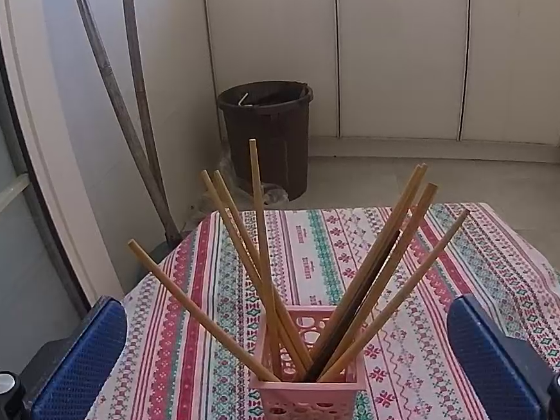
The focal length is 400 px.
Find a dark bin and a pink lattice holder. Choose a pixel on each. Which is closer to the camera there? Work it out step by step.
Dark bin: pixel (265, 112), depth ≈ 96.4 cm
Pink lattice holder: pixel (297, 410), depth ≈ 26.1 cm
Comparison: 26.1 < 96.4
Answer: pink lattice holder
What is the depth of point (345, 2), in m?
1.061
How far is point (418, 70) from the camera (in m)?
1.134
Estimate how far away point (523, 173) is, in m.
1.184
